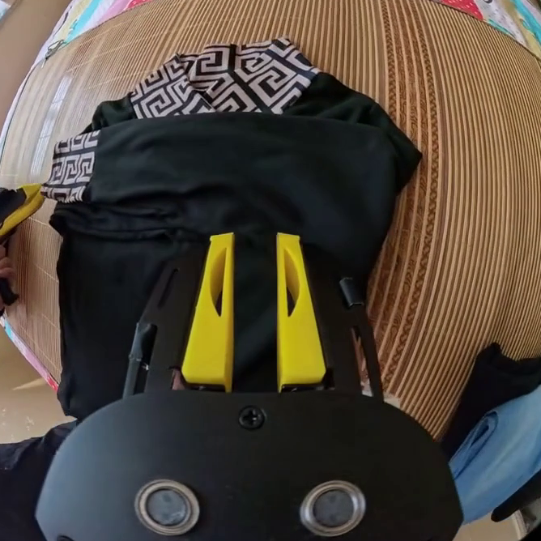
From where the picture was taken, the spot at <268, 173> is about 7.9 in away.
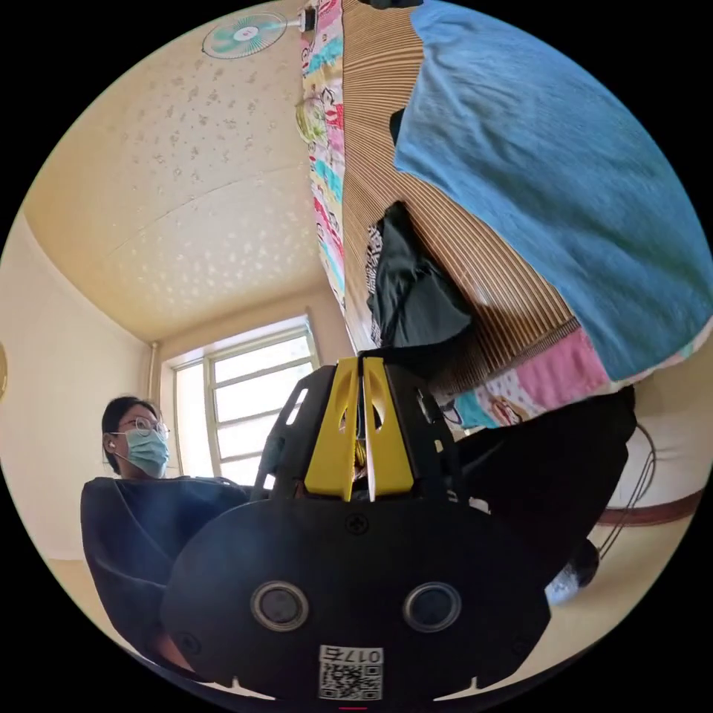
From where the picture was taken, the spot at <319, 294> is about 89.2 in away.
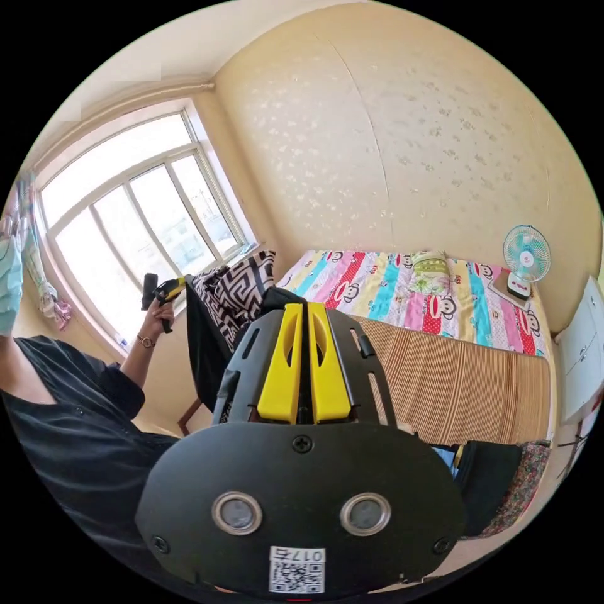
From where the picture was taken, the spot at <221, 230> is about 72.8 in away.
